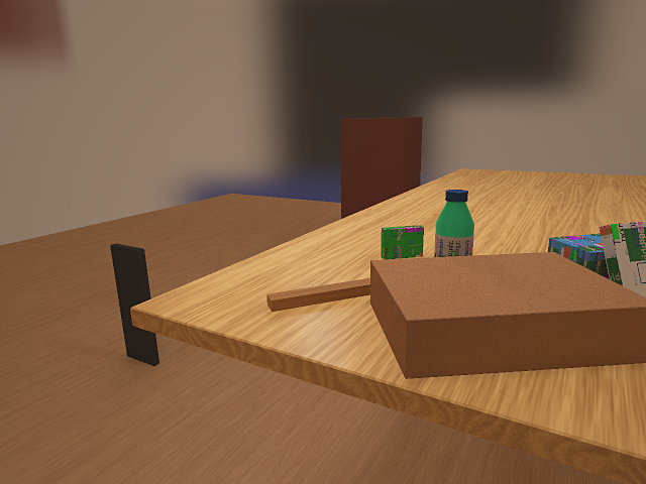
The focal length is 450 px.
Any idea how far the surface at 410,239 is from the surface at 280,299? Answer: Roughly 310 mm
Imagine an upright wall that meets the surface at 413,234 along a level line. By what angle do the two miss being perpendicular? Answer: Roughly 90 degrees
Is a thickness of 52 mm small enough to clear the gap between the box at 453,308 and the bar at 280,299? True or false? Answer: False
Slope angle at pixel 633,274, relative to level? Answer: Roughly 65 degrees
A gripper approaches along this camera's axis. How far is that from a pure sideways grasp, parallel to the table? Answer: Roughly 16 degrees
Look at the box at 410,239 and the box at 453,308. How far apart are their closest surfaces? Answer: Roughly 193 mm
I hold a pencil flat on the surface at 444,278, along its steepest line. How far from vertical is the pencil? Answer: Roughly 90 degrees
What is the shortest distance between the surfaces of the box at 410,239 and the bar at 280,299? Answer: Roughly 129 mm
